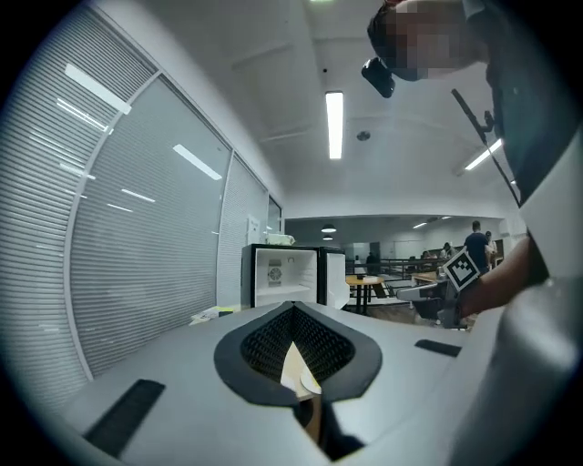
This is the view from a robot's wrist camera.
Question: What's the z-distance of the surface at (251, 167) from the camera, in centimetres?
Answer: 185.5 cm

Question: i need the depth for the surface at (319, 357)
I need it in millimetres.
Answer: 71 mm

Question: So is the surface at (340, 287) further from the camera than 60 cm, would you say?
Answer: Yep

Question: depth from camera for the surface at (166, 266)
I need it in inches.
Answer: 28.6 in

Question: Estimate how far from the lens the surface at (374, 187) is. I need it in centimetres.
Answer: 301.1 cm

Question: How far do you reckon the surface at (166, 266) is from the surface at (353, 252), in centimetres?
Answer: 397.0 cm

